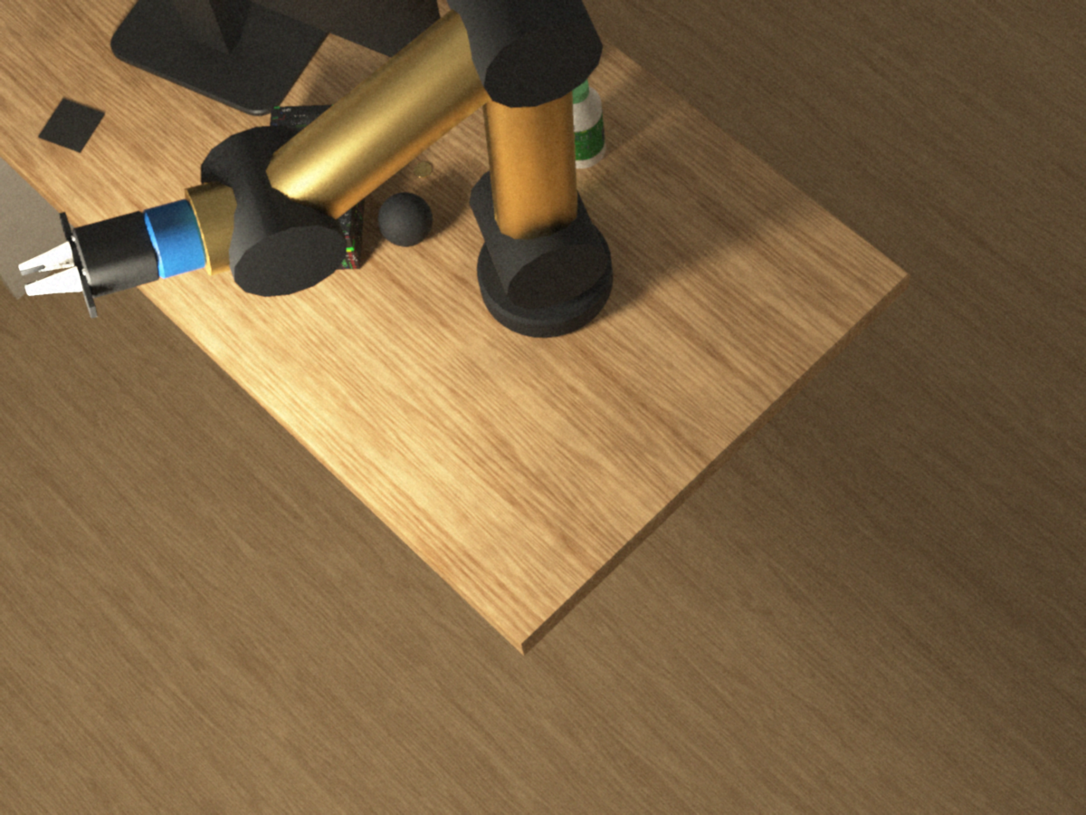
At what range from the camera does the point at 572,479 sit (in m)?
1.988

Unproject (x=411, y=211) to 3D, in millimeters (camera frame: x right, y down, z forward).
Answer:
(-135, -201, 2077)

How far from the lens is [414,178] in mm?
2159

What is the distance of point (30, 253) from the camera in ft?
9.796

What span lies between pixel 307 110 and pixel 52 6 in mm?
381

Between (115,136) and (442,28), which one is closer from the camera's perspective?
(442,28)

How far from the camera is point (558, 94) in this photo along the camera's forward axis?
5.632 feet

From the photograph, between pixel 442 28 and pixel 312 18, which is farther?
pixel 312 18

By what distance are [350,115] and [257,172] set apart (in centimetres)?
10.8

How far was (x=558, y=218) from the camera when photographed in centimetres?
192.1

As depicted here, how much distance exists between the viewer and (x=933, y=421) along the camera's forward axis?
2.816 meters

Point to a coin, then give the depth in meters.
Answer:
[423, 169], 2.160 meters

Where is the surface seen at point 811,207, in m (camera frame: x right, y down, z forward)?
(0.278, -0.207, 2.100)

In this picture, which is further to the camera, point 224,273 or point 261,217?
point 224,273

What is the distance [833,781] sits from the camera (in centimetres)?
260.6

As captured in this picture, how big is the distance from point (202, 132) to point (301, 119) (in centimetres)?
14.2

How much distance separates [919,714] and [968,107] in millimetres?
951

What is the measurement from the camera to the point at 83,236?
176.7 centimetres
